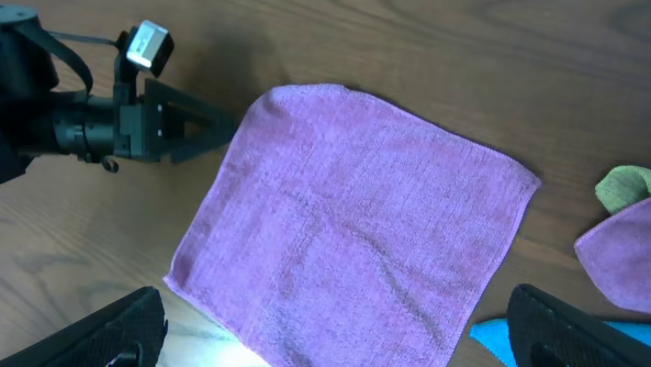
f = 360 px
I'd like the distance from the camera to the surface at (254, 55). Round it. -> about 0.45 meters
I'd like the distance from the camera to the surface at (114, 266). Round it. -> about 0.43 meters
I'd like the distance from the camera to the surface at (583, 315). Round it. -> about 0.07 meters
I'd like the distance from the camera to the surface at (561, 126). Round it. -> about 0.34 meters
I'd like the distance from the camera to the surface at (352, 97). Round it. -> about 0.40 meters
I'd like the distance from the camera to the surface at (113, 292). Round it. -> about 0.42 meters
